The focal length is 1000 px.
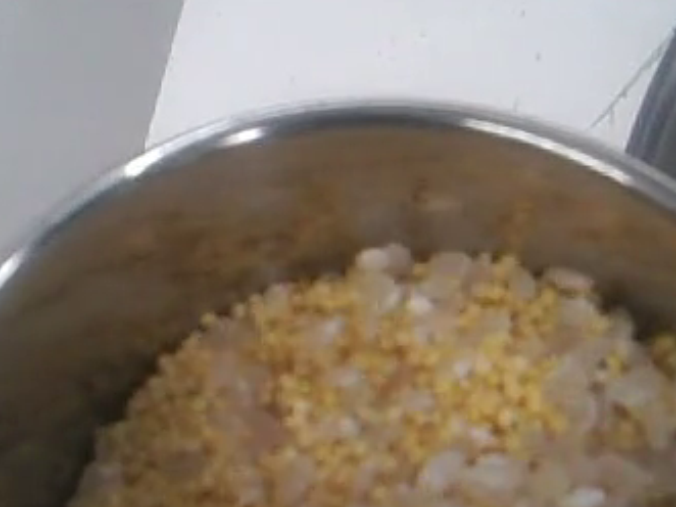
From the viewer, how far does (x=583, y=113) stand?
29.1 centimetres

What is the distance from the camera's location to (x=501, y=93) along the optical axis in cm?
31.7

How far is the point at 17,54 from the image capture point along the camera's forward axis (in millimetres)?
843

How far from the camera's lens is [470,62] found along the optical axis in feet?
1.087

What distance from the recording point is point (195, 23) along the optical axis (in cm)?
47.8

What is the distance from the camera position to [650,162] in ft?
0.672

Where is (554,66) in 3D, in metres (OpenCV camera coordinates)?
(0.066, -0.057, 0.304)

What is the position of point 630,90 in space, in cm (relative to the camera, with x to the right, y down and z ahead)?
(8.2, -4.6, 28.1)

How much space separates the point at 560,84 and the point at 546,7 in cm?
2.9

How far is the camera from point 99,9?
89.8 centimetres

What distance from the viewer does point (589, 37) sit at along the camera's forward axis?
0.297 m

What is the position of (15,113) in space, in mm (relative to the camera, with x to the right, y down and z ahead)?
(-267, -116, 850)

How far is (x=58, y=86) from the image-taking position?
87.8 cm
